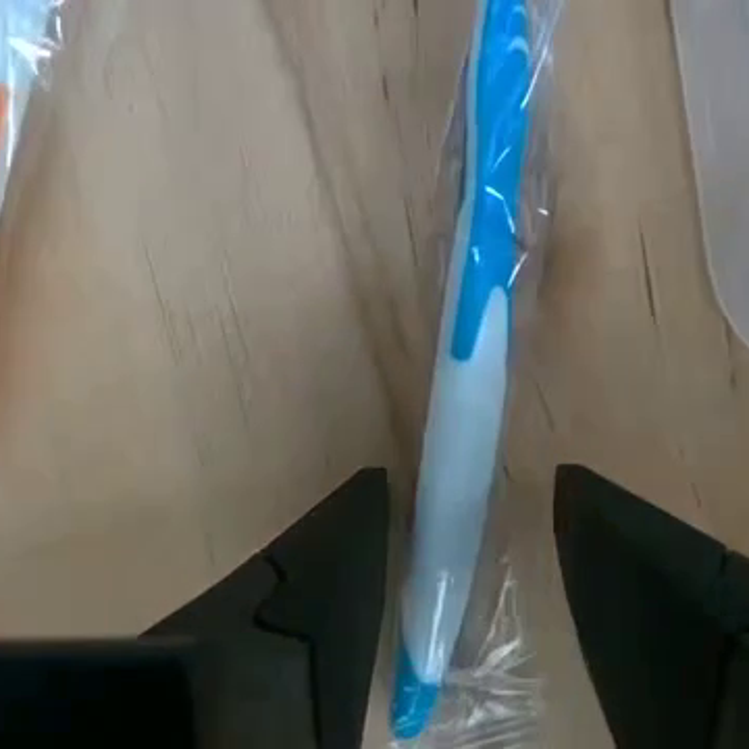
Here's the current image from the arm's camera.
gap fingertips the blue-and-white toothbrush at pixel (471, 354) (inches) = 0.9
